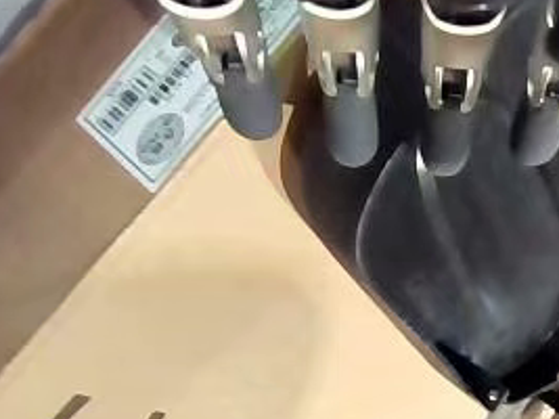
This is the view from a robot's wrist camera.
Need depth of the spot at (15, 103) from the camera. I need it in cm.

The depth is 23.1 cm.

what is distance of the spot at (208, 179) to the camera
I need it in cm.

The spot at (208, 179) sits about 20.8 cm away.

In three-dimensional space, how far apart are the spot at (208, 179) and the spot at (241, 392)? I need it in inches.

~3.7 in

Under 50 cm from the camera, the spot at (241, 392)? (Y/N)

Y

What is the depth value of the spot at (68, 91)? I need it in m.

The depth is 0.227 m.

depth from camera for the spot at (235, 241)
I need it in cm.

Somewhere near 22.4 cm.

